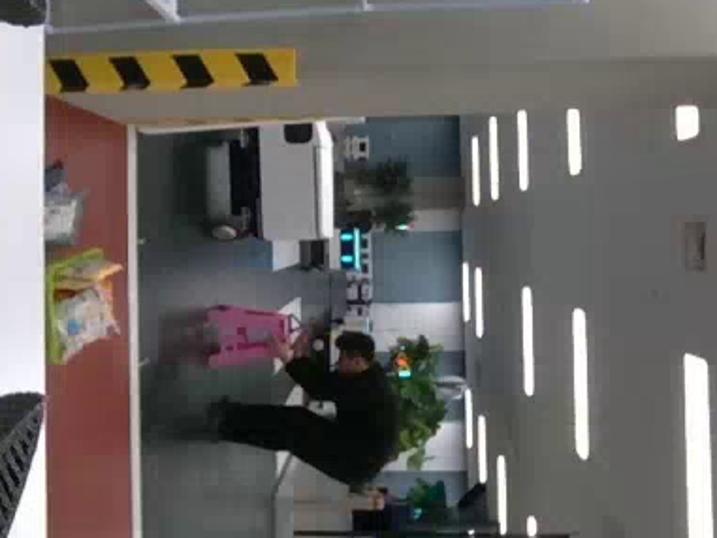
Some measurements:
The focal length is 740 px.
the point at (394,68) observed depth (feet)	6.8
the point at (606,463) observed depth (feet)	19.4
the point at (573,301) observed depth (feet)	21.9
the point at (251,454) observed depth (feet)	18.3
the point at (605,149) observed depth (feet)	18.0
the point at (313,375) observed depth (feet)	14.9
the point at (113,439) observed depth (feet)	9.3
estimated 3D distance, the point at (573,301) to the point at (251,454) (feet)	10.2
